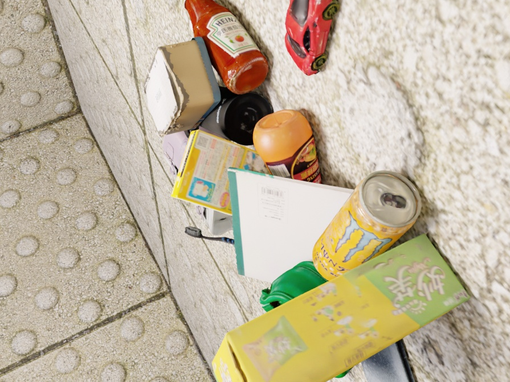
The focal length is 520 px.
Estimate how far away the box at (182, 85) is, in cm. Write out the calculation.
Endpoints: (169, 45), (190, 129)
Physical size ≈ 11.3 cm
Apparent size = √((190 − 169)² + (129 − 45)²) = 87 px
Distance = focal length × physical size / apparent size = 520 × 11.3 / 87 = 67.5 cm
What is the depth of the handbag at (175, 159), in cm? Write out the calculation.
Endpoints: (172, 133), (221, 234)
Physical size ≈ 19.6 cm
Apparent size = √((221 − 172)² + (234 − 133)²) = 112 px
Distance = focal length × physical size / apparent size = 520 × 19.6 / 112 = 91.0 cm
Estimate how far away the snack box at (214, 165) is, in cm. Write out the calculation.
Endpoints: (185, 146), (269, 173)
Physical size ≈ 11.0 cm
Apparent size = √((269 − 185)² + (173 − 146)²) = 88 px
Distance = focal length × physical size / apparent size = 520 × 11.0 / 88 = 65.0 cm
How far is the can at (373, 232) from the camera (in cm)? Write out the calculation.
Endpoints: (408, 179), (322, 276)
Physical size ≈ 12.6 cm
Apparent size = √((408 − 322)² + (276 − 179)²) = 130 px
Distance = focal length × physical size / apparent size = 520 × 12.6 / 130 = 50.4 cm
